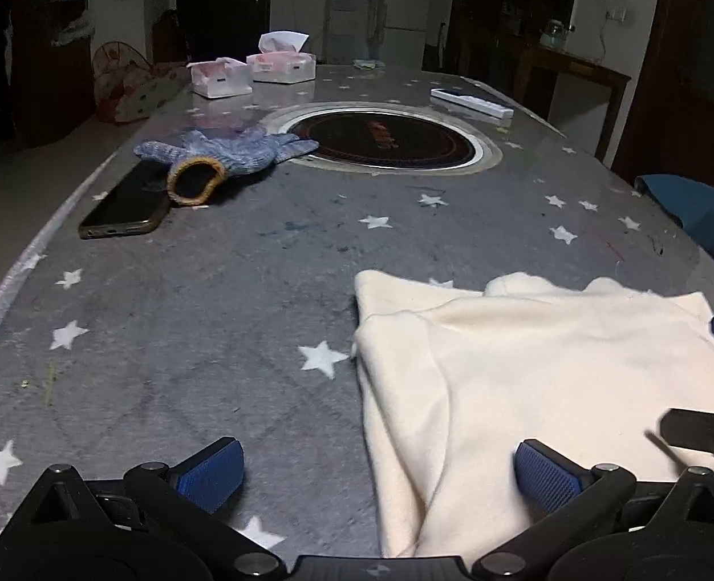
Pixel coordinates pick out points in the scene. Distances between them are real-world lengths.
how far apart the point at 283,415 and the point at 165,414
A rough figure will do. Don't use digits. Six centimetres
In three-dimensional space, how far apart are the point at 468,266 and the point at 78,80? A rough figure will do. Don't use digits. Four hundred eleven centimetres
Estimate the camera's range to the point at 468,266. A rough figure will do. Don't use digits. Twenty-nine centimetres
i need the depth for the point at 165,414
A rough figure will do. Don't use digits. Eighteen centimetres
